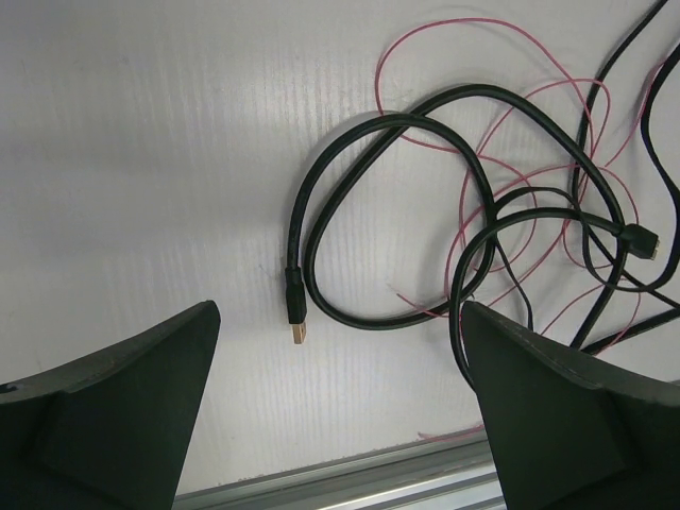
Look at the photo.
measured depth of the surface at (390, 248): 0.220 m
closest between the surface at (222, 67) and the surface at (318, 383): the surface at (222, 67)
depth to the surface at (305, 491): 0.270 m
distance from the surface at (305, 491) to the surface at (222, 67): 0.251 m
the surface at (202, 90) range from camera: 0.169 m
